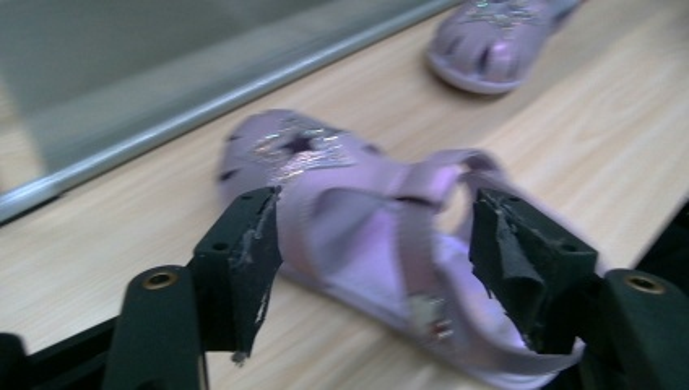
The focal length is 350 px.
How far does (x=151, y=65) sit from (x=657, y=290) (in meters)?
0.275

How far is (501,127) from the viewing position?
9.17 inches

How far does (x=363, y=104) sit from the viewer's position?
0.235m

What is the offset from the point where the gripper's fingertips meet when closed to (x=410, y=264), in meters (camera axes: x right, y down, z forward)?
(0.014, 0.017, 0.014)

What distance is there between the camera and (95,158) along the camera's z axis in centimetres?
18.6

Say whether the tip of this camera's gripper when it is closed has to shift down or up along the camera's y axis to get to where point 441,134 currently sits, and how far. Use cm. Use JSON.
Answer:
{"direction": "up", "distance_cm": 4.7}

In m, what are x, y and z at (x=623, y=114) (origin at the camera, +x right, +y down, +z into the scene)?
(0.197, -0.057, 0.248)

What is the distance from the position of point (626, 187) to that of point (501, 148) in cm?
7.7

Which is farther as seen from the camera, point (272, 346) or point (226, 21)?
point (226, 21)

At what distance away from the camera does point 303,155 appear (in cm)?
15.1

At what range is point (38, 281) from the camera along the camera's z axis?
15.9 centimetres

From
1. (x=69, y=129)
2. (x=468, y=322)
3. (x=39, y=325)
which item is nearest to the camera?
(x=468, y=322)

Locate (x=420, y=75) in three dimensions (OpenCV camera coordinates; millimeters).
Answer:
(55, -87, 255)

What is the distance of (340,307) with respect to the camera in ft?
0.533

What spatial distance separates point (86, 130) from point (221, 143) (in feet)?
0.256

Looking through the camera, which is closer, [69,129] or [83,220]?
[83,220]

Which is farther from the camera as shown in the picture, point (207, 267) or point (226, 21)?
point (226, 21)

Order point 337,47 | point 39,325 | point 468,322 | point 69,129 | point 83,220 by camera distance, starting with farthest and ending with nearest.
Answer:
point 337,47, point 69,129, point 83,220, point 39,325, point 468,322

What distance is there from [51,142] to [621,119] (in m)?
0.365

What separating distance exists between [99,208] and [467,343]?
18.5 cm

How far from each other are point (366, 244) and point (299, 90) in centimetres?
12.6

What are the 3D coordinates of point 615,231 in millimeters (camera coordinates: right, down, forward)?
(151, 20, 195)

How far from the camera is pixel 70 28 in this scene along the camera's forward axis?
0.825 feet

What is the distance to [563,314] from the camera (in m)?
0.070

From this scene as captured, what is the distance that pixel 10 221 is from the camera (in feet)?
0.570

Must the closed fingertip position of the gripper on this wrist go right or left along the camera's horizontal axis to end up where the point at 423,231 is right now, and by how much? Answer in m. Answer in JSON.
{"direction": "right", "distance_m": 0.018}

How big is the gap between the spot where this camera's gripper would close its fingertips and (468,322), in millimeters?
49
